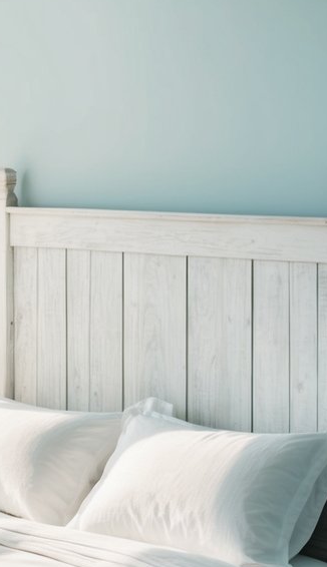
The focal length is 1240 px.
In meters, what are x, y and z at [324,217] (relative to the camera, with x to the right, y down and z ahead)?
(0.39, -0.16, 3.02)

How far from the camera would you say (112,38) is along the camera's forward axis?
3.50 m

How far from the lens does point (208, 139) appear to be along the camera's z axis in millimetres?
3288

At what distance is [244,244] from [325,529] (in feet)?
2.32

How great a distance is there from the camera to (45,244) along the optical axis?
362 centimetres

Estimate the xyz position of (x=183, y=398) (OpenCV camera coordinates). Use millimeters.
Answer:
(51, 298, 3286)

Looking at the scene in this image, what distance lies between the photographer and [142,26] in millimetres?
3415

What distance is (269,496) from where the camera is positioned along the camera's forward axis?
2.79 meters

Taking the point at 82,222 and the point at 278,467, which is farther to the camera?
the point at 82,222

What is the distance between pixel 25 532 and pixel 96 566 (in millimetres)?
320

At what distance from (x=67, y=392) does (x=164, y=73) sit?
3.13 feet

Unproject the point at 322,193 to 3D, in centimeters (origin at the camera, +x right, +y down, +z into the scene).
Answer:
(39, -22, 306)

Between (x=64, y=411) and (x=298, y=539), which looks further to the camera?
(x=64, y=411)

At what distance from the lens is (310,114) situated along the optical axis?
10.1 ft

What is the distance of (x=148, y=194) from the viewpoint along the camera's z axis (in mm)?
3446

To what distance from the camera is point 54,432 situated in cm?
326

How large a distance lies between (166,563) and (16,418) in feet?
2.66

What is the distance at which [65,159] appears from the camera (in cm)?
366

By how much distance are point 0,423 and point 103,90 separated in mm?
978

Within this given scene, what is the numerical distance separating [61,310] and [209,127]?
712 millimetres
